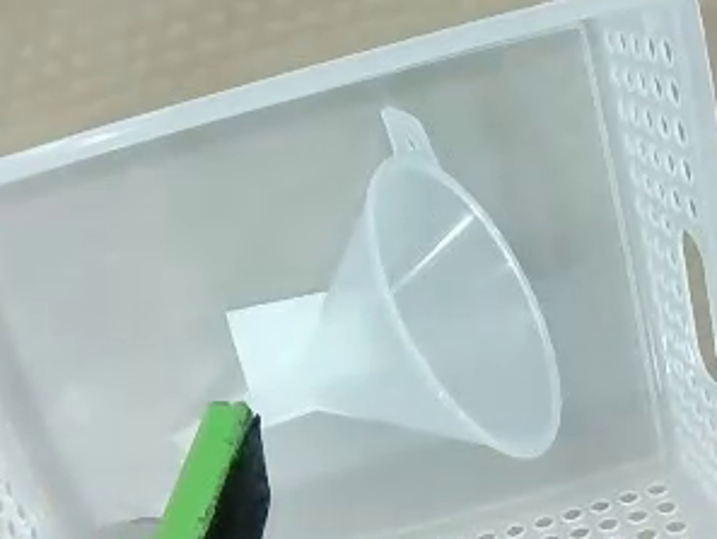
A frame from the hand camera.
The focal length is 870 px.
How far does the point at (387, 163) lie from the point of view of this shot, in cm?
about 31 cm
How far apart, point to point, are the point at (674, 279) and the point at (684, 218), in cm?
about 3 cm
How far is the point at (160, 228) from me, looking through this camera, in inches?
about 12 in
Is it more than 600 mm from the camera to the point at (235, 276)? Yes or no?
no
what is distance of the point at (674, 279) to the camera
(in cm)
about 29 cm
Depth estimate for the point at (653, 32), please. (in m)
about 0.24 m
